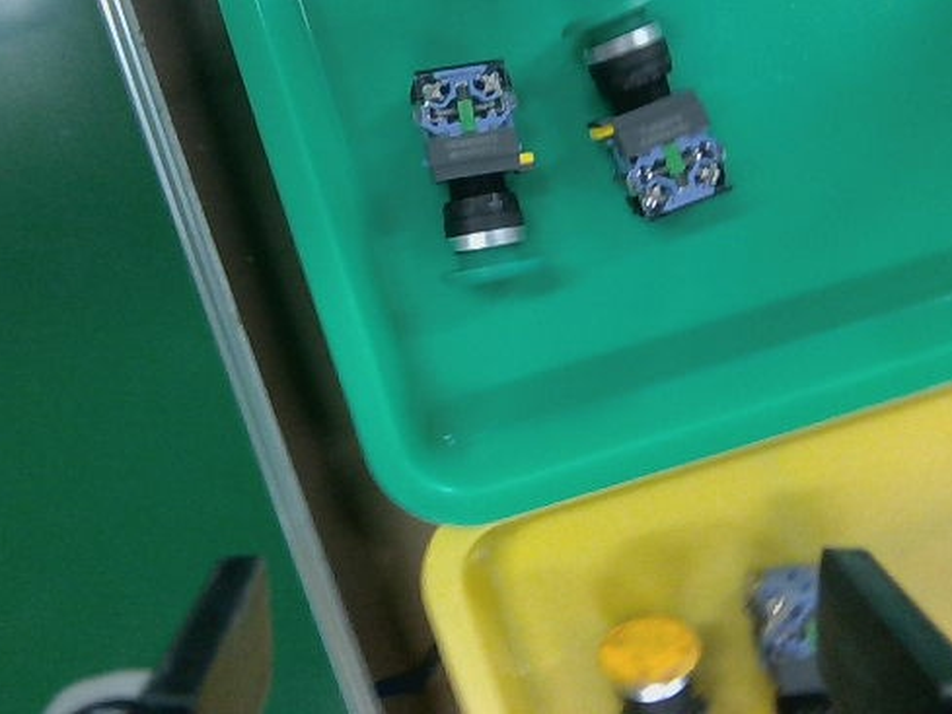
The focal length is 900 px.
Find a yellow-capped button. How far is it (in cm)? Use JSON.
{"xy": [647, 654], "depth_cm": 34.0}
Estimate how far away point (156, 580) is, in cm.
28.5
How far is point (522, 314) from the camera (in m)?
0.351
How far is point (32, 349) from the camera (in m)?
0.277
